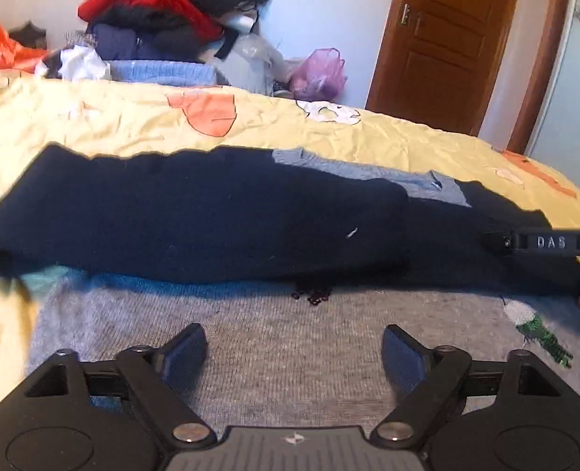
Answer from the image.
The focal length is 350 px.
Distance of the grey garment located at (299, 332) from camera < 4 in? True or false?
False.
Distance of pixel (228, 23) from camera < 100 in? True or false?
True.
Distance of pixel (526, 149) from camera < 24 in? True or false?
False.
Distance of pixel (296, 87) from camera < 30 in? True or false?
False.
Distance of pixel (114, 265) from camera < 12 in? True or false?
True.
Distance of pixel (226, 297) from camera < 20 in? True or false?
True.
